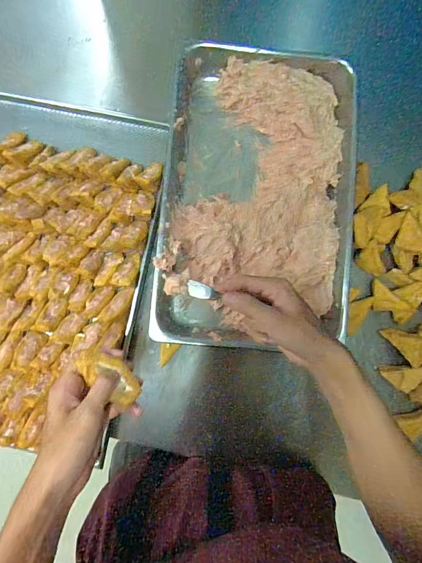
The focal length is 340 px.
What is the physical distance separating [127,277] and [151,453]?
31.4 centimetres

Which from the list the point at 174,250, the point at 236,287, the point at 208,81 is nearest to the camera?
the point at 236,287

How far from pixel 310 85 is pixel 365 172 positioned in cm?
19.2

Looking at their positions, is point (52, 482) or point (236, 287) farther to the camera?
point (236, 287)

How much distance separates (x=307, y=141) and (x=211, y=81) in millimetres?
212

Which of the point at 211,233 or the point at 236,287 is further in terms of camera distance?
the point at 211,233

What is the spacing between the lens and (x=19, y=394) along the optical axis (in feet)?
1.905

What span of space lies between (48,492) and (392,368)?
0.548 m

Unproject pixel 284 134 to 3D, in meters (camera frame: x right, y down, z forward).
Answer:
(0.141, -0.279, 0.645)

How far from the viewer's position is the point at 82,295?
1.940 feet

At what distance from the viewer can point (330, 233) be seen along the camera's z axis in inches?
23.55

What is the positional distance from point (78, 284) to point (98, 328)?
8.7 cm

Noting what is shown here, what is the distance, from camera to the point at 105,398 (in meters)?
0.361

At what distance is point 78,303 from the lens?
0.579m

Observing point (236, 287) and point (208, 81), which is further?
point (208, 81)

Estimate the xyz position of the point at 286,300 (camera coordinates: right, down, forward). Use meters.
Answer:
(0.091, 0.023, 0.407)

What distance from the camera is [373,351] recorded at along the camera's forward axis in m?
0.605

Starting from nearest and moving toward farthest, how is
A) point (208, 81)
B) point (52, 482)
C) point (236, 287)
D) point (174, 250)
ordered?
point (52, 482), point (236, 287), point (174, 250), point (208, 81)

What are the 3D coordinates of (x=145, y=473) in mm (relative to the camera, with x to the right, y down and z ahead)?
(-105, 308, 542)

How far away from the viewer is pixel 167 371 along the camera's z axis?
0.624m

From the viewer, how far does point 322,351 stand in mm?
390

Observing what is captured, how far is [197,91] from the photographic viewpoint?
2.133 ft

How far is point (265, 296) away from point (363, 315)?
0.294 m
